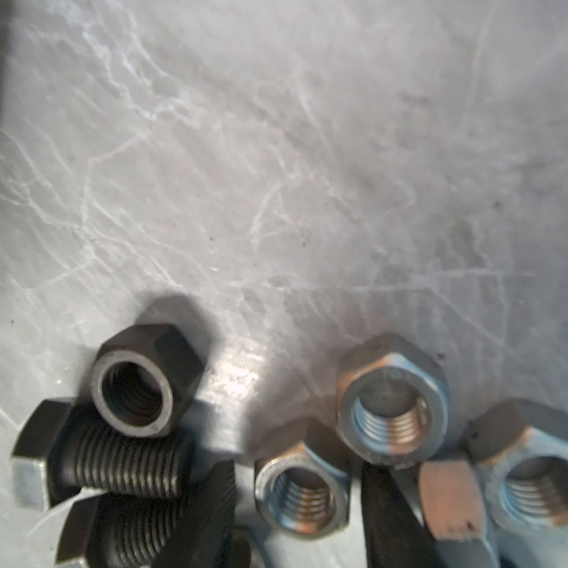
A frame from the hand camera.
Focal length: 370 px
(1) Gripper needs to face the black nut seen at (137, 384). What's the shift across and up/down?
Solution: Left 4.2 cm / up 1.7 cm
(2) How far does the TCP still need to travel forward to reach the level of the black nut seen at (137, 384)?
Solution: About 1.5 cm
(3) Which side of the fingers is the silver nut seen at (301, 497) on, and how far over?
Solution: Right 0.2 cm
